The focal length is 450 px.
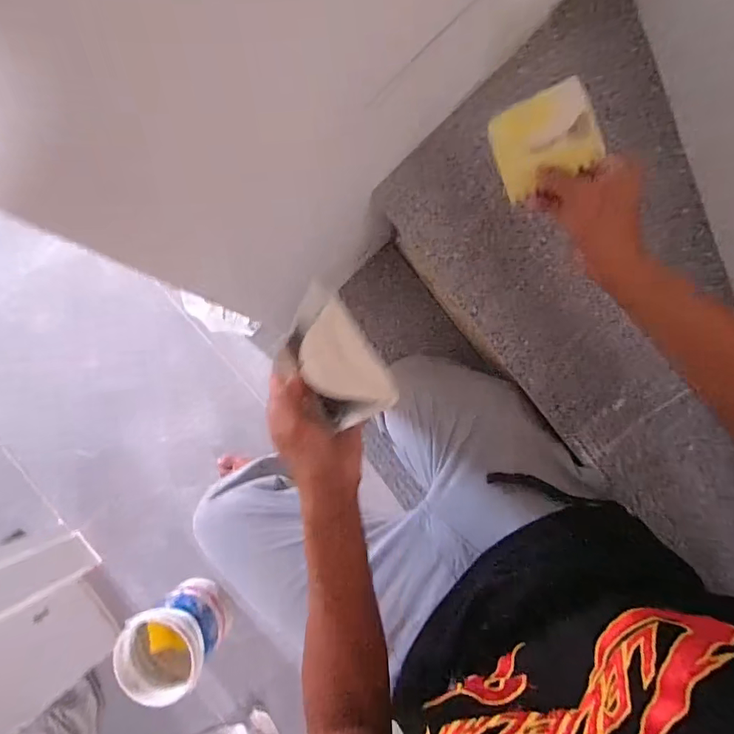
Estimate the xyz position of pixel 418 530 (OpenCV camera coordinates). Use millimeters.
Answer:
(60, 193, 527)

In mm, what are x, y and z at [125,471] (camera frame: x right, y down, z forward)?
(-621, 269, 1141)

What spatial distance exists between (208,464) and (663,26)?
46.64 inches

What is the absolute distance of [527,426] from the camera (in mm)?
530

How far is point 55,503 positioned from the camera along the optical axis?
1.126 metres

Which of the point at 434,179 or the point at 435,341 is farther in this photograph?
the point at 435,341

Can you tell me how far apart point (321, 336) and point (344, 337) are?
0.061 feet

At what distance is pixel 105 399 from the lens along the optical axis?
118.4cm

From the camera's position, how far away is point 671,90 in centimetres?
56.0

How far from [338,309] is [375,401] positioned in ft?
0.236

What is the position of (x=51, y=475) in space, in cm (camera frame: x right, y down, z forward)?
(-81.4, 28.1, 114.2)

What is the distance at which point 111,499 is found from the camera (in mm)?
1135

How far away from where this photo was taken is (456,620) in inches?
18.28

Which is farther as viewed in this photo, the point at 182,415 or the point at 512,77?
the point at 182,415

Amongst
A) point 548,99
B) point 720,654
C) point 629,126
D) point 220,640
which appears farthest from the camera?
point 220,640

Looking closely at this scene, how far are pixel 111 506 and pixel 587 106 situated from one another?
1260 mm

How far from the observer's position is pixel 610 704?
0.893ft

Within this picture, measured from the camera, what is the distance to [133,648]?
3.024 feet

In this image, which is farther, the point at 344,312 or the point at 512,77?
the point at 512,77

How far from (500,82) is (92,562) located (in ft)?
4.308

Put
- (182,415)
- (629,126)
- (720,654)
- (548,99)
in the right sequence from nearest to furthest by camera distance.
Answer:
(720,654)
(548,99)
(629,126)
(182,415)

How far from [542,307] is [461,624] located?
0.368 metres

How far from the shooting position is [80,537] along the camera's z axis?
1.101 metres
